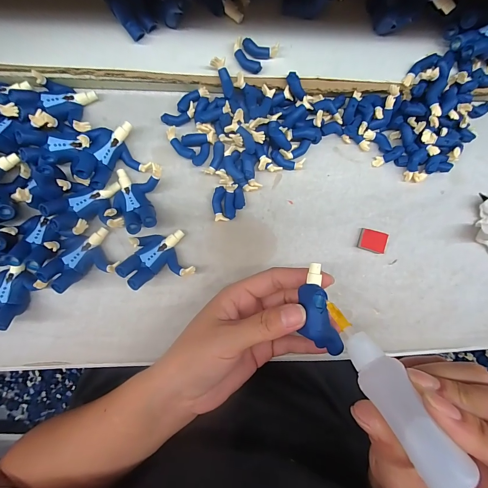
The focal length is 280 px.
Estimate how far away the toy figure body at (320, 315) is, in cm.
17.3
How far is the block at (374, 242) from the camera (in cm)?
24.6
